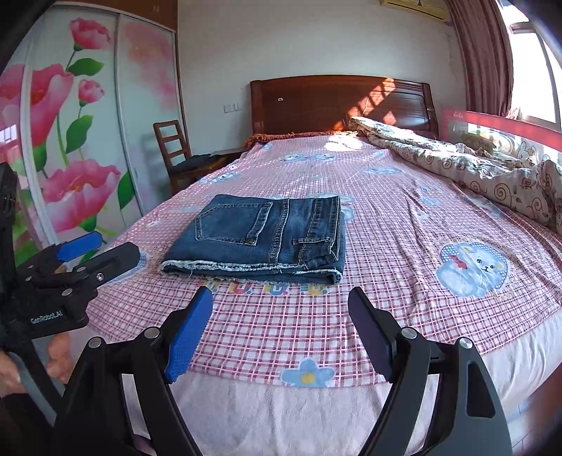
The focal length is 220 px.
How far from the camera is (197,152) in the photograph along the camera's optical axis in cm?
205.5

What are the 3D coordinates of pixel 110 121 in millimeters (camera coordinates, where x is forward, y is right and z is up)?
(1005, -1194, 800)

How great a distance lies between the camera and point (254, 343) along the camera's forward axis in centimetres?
20.2

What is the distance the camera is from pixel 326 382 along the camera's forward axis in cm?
15.9

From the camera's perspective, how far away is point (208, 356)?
0.189 meters

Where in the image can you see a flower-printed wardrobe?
[70,140]

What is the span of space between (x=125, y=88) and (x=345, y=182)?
1.727m

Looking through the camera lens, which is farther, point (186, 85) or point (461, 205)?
point (186, 85)

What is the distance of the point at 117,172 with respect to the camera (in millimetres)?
1163

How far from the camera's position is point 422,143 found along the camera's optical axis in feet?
2.906

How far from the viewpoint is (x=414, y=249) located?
30.8cm

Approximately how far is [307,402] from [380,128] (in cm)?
150.9

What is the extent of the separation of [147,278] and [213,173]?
27.91 inches

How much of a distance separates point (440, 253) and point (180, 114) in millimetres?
2368

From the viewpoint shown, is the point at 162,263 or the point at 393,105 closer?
the point at 162,263

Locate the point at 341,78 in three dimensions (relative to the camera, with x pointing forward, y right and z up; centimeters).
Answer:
(151.6, 53.8, 139.9)

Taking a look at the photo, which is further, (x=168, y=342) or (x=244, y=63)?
(x=244, y=63)

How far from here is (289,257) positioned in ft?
0.953
